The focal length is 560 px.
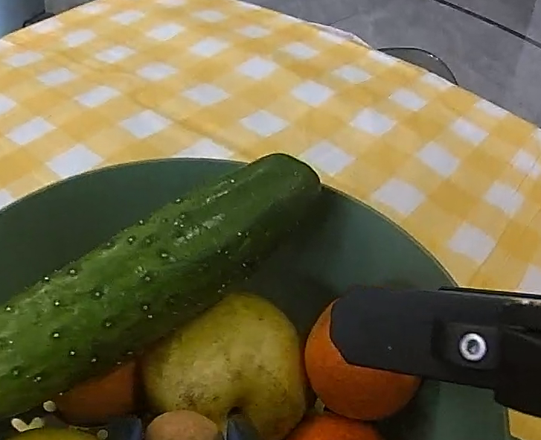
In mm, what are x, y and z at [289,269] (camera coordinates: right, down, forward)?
(8, 20, 230)

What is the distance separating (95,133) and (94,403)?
240mm

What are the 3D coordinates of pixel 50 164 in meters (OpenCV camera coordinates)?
(-0.143, -0.040, 0.346)

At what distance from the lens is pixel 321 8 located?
178.0cm

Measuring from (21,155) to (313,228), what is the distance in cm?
23.0

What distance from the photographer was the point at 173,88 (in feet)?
1.41

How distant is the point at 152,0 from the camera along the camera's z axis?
57.6cm

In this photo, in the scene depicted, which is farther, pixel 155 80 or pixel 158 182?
pixel 155 80

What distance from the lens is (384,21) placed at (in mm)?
1772

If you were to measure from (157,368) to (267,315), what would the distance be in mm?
43

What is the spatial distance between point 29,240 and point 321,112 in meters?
0.27

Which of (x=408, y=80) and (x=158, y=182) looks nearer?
(x=158, y=182)

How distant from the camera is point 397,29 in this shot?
1.73 metres

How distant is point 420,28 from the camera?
5.795 feet

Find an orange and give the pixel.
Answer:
[353, 377]

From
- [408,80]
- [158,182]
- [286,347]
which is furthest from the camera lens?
[408,80]

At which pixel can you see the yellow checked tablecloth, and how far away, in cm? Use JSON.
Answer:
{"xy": [114, 97], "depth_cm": 41.3}

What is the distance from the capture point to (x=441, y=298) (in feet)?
0.38

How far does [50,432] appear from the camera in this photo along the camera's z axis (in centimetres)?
15.6
